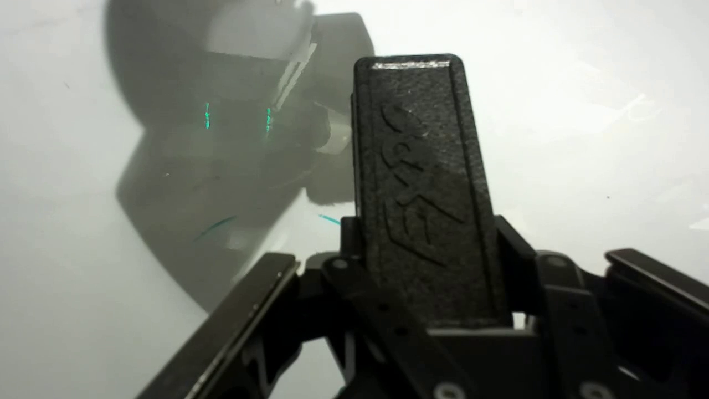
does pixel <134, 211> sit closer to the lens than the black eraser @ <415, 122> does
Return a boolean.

False

